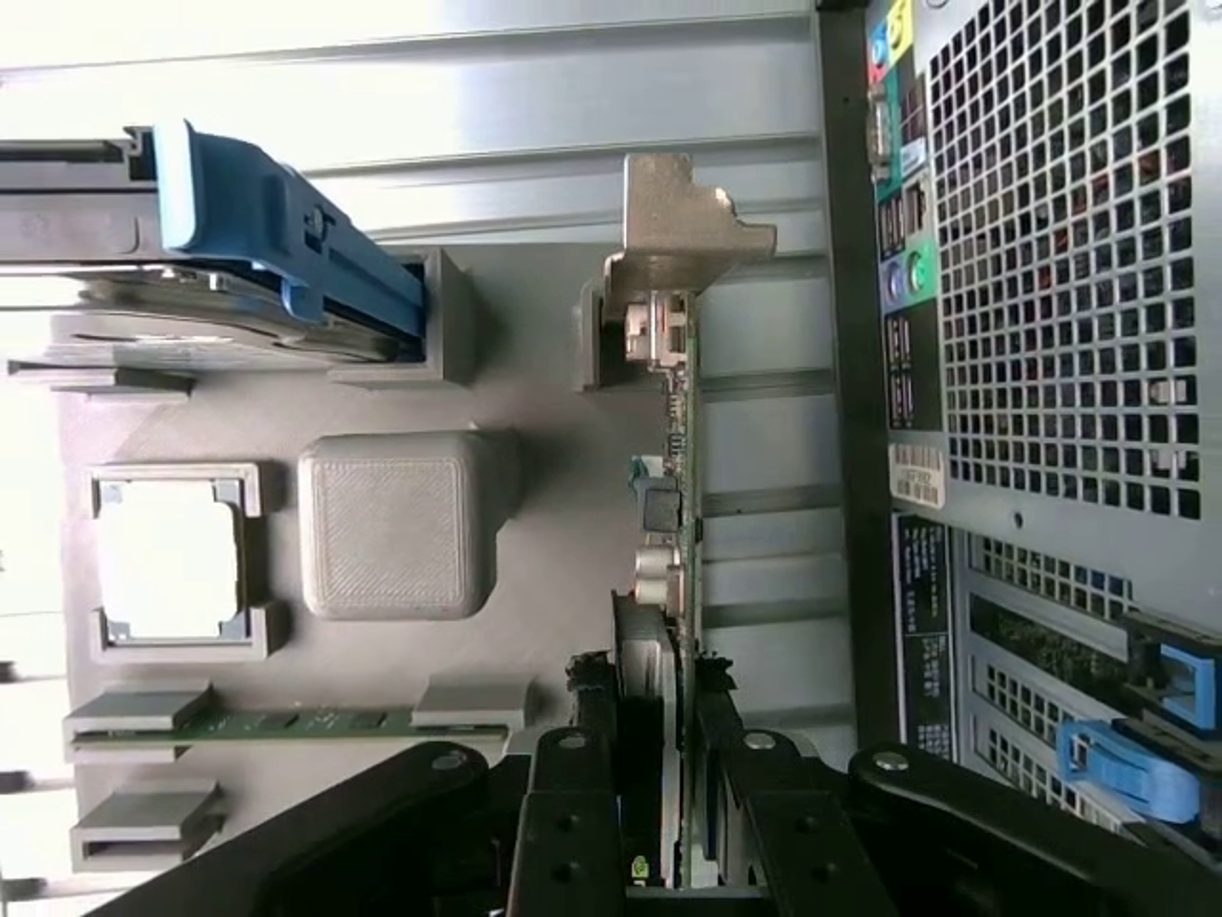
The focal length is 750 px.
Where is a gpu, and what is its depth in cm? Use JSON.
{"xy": [678, 518], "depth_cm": 15.3}
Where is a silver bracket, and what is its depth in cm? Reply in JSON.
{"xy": [678, 241], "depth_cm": 11.6}
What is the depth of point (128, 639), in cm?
24.6
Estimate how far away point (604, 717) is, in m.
0.12
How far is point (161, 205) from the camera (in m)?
0.09
